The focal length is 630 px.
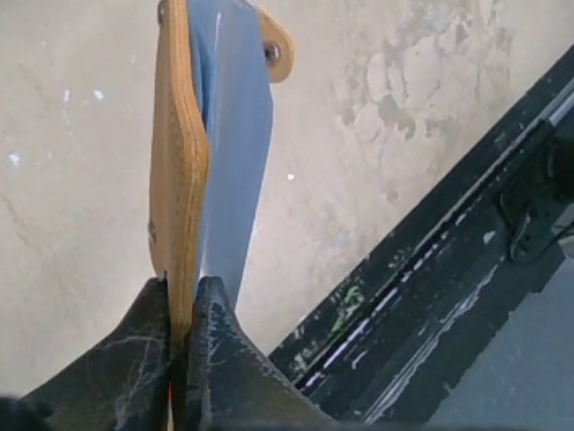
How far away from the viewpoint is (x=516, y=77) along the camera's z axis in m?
0.671

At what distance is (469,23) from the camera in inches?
24.87

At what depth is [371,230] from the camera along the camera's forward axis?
551 mm

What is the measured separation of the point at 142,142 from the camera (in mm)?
434

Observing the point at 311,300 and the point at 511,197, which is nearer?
the point at 311,300

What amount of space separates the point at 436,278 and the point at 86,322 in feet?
1.053

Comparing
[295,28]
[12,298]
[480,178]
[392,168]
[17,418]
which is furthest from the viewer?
[480,178]

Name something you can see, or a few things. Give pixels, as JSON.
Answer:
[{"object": "card holder", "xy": [179, 114]}]

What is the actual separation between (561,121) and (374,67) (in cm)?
25.4

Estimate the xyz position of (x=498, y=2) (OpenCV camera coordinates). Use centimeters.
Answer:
(21.5, -21.8, 65.9)

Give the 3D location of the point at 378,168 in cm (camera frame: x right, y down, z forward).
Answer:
(7.8, -4.1, 55.8)

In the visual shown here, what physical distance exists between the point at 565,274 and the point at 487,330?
0.133 m

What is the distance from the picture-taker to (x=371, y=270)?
21.67 inches

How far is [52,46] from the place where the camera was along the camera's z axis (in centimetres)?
39.9

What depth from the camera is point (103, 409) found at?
7.3 cm

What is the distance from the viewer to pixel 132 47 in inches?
16.96

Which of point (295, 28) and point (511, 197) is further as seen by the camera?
point (511, 197)
